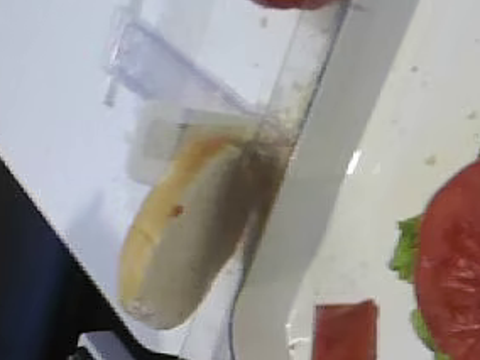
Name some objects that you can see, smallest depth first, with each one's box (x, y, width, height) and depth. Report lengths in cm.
1. green lettuce leaf: [389, 216, 32, 66]; 26.9 cm
2. bread bun: [118, 134, 144, 196]; 31.7 cm

